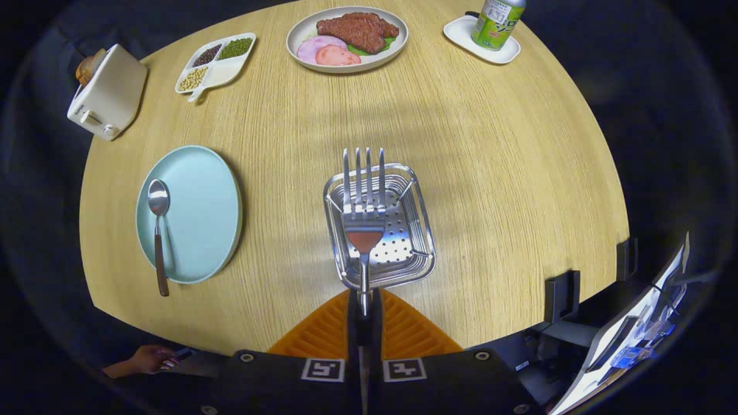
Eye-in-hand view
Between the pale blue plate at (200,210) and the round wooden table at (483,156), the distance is 39.0 centimeters.
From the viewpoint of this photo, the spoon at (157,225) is 28.4 centimeters away.
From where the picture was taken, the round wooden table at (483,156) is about 29.9 centimeters away.
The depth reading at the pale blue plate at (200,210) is 29.7 centimeters.
